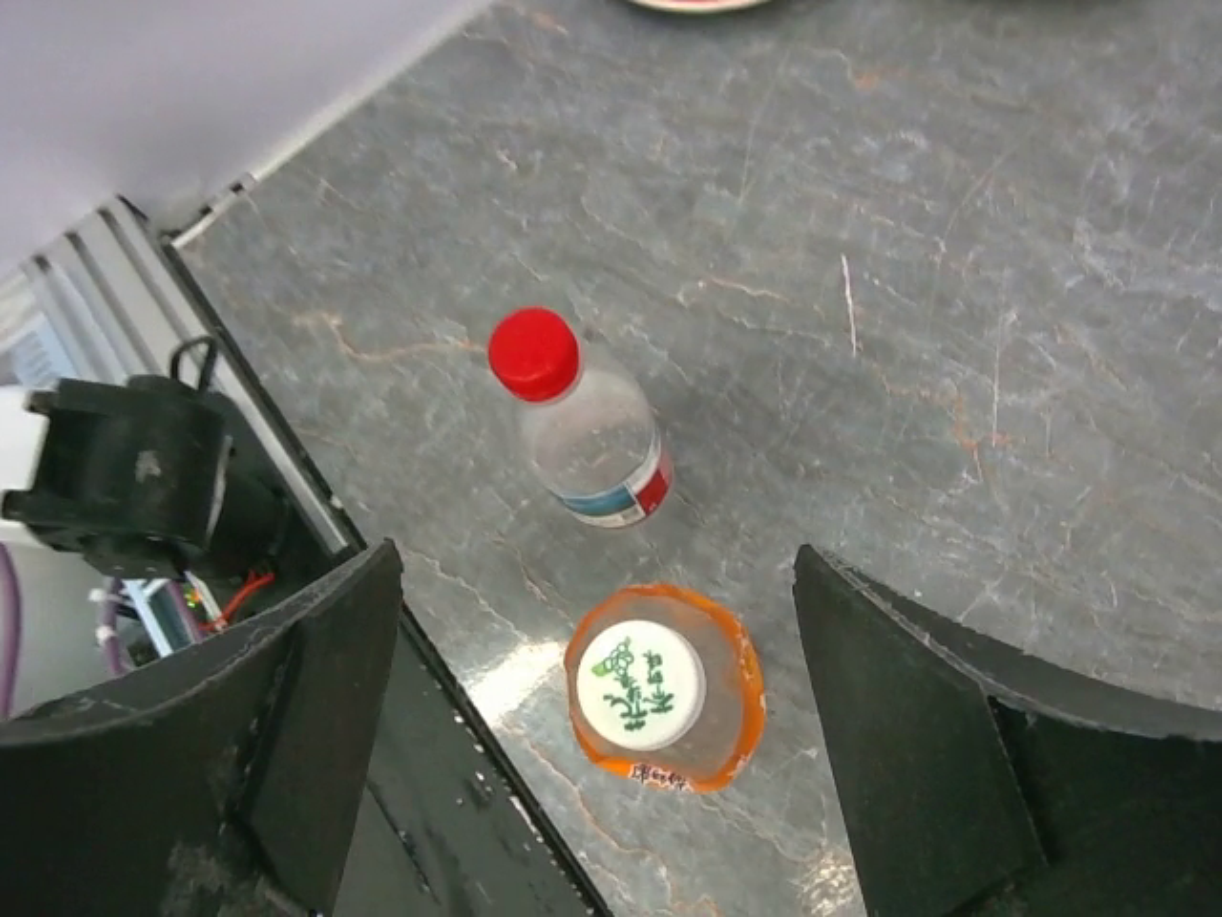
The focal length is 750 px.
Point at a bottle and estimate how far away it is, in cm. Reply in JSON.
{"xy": [592, 438], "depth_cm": 31.1}
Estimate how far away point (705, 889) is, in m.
0.354
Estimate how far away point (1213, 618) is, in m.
0.355
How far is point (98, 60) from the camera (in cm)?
49.6
